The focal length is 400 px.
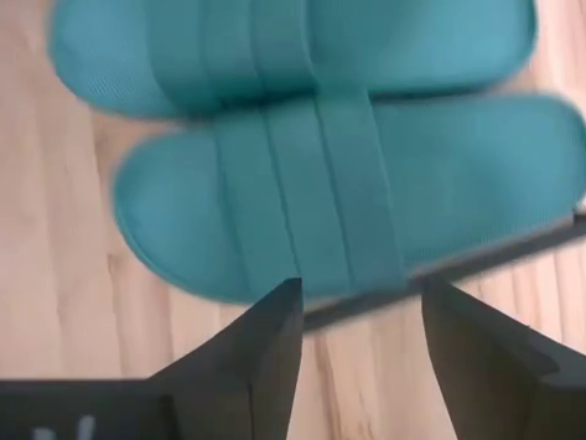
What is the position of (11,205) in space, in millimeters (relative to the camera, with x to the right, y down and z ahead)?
(-245, -13, 376)

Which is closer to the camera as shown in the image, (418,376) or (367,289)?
(367,289)

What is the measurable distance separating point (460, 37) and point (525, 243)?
0.12 m

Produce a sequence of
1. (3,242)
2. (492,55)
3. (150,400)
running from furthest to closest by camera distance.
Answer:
(3,242) → (492,55) → (150,400)

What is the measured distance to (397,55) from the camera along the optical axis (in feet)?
0.71

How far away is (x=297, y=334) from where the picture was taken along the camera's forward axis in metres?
0.09

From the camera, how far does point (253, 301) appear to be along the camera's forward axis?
7.87 inches

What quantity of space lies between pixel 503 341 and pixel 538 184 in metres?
0.19

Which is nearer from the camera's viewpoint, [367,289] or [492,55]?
[367,289]

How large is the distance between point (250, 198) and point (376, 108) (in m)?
0.09

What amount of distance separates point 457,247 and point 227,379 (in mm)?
190

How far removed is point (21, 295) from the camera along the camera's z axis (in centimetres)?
37.4

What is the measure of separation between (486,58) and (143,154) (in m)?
0.19

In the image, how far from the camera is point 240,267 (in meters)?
0.20

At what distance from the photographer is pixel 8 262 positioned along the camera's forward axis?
1.228ft

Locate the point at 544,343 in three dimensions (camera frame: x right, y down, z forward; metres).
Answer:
(0.044, 0.022, 0.066)

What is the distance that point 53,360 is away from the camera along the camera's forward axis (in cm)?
37.4

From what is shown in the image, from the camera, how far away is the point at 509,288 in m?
0.40

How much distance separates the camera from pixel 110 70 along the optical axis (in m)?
0.21

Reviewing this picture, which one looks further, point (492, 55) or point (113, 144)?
point (113, 144)

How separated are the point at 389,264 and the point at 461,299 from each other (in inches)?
3.78

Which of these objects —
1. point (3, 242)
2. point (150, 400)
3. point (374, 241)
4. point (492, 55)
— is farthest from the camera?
point (3, 242)

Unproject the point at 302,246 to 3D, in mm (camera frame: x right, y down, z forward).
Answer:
(5, 12, 186)
